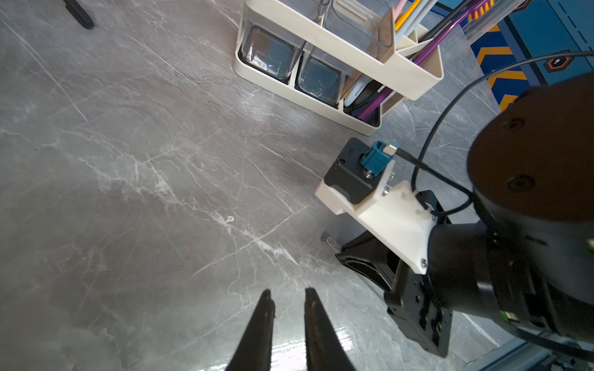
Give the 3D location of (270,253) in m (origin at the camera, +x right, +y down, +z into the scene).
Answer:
(-0.021, 0.070, 0.217)

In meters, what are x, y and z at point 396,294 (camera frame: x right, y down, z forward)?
(0.070, 0.069, 0.136)

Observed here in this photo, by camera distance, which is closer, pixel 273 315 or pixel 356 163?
pixel 273 315

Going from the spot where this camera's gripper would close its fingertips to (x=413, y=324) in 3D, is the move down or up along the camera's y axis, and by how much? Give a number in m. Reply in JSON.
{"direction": "down", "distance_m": 0.038}

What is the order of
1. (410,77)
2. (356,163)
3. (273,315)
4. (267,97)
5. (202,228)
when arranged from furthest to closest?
(267,97) > (410,77) > (202,228) > (356,163) > (273,315)

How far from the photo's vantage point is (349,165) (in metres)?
0.141

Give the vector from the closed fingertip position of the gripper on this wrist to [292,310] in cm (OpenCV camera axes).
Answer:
(0.1, 7.0, 11.3)

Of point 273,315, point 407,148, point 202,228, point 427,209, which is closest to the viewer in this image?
point 273,315

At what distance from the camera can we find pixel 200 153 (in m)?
0.222

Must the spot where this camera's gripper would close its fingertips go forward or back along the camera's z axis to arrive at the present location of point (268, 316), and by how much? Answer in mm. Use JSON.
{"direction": "back", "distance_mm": 20}

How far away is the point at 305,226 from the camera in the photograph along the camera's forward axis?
0.241 meters

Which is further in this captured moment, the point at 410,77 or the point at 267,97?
the point at 267,97

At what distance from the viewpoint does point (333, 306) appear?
22.5 cm

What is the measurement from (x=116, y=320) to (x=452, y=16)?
0.439 m

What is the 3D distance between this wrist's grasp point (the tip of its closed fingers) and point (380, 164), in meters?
0.096

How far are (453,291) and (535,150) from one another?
97 millimetres

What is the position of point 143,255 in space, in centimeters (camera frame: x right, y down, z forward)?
(-12.6, 5.9, 17.8)

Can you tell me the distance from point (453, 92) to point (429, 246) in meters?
0.491

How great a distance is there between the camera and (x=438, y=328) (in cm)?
15.0

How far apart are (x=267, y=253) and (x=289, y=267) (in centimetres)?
2.7

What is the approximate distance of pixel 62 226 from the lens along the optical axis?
165 millimetres

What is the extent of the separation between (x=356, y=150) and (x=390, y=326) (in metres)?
0.213

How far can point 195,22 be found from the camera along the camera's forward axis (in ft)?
0.891

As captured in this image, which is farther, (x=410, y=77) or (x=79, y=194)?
(x=410, y=77)

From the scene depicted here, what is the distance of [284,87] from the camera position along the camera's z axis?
271 mm

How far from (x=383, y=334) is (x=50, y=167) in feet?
1.170

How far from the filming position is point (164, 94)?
0.228 meters
